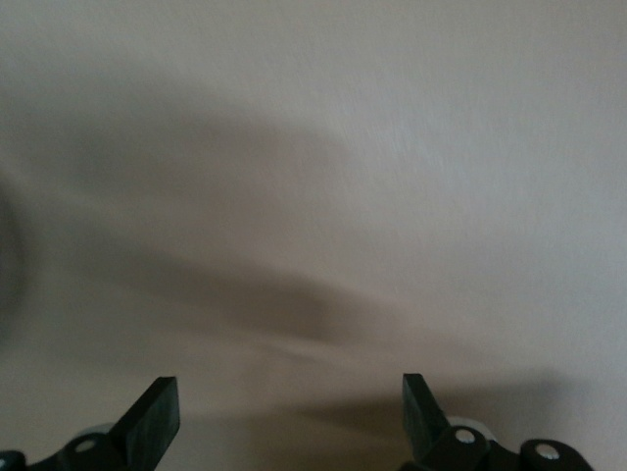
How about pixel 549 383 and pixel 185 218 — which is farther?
pixel 549 383

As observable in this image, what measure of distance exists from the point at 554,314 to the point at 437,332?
6.4cm

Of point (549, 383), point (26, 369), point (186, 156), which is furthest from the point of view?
point (549, 383)

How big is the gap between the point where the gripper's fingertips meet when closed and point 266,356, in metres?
0.033

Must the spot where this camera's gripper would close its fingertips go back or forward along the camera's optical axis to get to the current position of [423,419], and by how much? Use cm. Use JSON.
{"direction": "back", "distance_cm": 4.7}

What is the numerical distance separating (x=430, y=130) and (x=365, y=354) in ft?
0.376

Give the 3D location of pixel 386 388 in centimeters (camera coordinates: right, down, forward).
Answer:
(3.8, 8.0, 20.4)

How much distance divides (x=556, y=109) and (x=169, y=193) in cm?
17.8

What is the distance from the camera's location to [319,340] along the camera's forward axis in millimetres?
193

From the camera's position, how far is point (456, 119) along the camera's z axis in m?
0.168

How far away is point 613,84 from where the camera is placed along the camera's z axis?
0.169 meters

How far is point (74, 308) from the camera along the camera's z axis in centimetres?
17.9

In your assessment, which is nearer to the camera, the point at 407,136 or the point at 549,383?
the point at 407,136

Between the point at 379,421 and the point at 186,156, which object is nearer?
the point at 186,156

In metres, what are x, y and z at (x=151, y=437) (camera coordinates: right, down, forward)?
(-0.055, 0.066, 0.126)

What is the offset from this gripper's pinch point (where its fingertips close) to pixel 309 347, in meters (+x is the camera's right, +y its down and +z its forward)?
(0.006, -0.007, 0.030)

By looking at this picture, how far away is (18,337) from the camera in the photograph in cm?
18.1

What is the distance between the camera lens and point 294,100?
0.162 m

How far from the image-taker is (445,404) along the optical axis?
210 millimetres

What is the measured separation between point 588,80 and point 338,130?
0.114 meters

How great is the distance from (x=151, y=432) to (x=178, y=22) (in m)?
0.153

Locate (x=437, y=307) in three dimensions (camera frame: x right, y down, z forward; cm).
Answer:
(6.1, 3.5, 19.3)

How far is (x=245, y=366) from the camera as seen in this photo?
7.64 inches

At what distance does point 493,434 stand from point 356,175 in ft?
0.562

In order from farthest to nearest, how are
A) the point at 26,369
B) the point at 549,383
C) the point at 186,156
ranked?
the point at 549,383, the point at 26,369, the point at 186,156

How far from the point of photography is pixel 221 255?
0.583ft

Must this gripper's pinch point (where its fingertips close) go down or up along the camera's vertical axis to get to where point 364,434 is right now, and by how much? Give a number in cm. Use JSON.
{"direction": "down", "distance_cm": 4.6}
